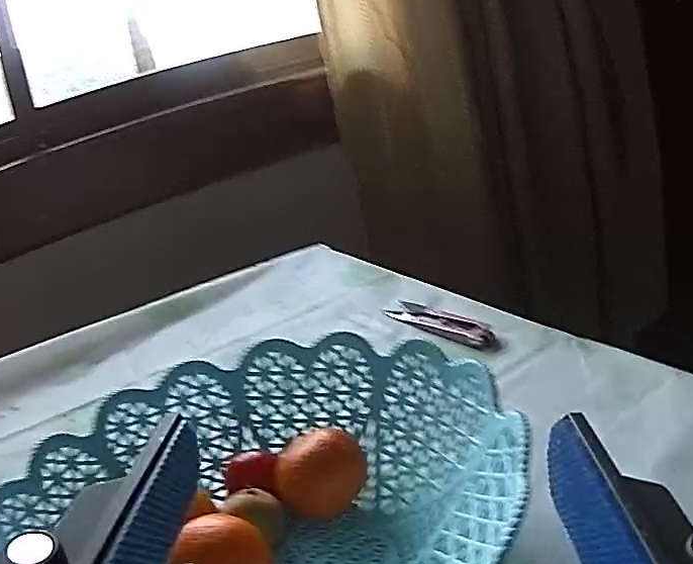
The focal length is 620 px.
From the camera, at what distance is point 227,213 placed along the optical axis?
0.86 meters

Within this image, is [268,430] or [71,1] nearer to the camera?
[268,430]

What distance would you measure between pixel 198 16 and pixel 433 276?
1.820ft

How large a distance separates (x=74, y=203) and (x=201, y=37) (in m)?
0.35

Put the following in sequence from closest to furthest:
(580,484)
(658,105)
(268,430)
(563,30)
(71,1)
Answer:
(580,484) → (268,430) → (71,1) → (563,30) → (658,105)

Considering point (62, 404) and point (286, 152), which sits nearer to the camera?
point (62, 404)

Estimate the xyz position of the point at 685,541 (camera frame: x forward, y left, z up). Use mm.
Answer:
(71, -47, -36)

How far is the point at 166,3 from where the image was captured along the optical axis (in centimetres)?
87.5

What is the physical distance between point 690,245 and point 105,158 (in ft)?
4.61

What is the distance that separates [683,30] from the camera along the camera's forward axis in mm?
1303

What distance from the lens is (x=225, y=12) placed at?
927mm

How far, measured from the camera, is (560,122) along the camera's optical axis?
89.1 cm

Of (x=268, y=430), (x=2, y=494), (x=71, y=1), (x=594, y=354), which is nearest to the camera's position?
(x=2, y=494)

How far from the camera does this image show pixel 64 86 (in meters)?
0.82

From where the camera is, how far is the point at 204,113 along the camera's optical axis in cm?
82.0

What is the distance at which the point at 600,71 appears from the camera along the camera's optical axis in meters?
0.92

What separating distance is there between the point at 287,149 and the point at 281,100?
0.235ft

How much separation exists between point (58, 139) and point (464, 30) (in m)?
0.59

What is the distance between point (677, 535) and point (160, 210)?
0.81 metres

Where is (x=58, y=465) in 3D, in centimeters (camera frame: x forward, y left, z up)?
(25.5, 13.3, -8.5)

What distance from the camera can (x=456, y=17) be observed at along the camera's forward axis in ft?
2.46

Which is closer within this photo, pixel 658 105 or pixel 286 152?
pixel 286 152

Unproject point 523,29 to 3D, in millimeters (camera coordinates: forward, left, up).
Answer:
(824, -256, 366)
